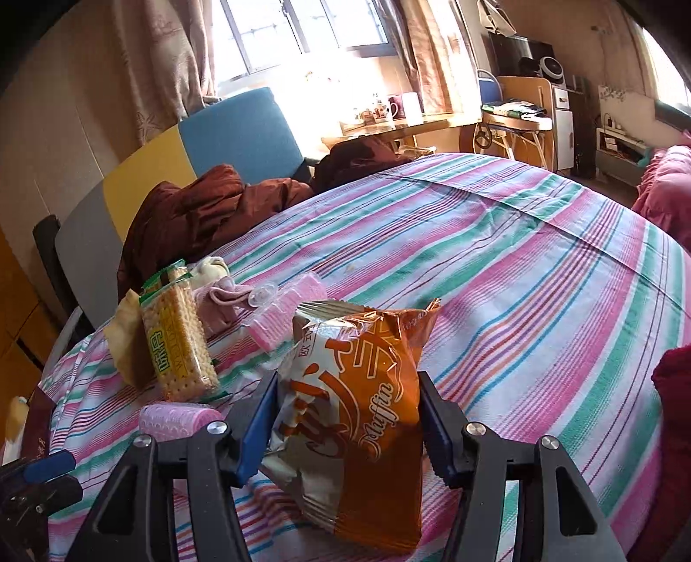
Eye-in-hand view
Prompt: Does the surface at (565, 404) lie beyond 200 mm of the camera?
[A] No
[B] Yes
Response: A

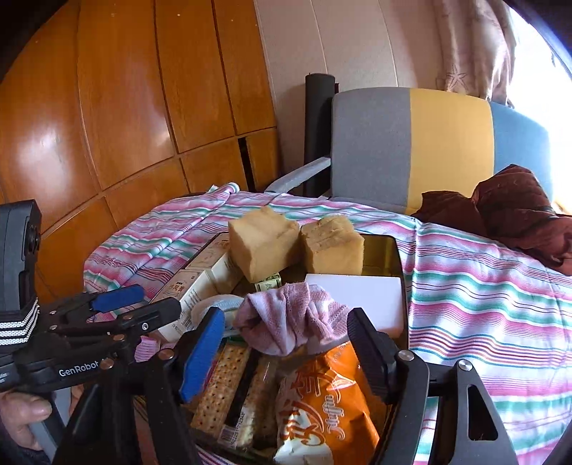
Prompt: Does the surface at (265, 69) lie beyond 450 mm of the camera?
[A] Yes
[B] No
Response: A

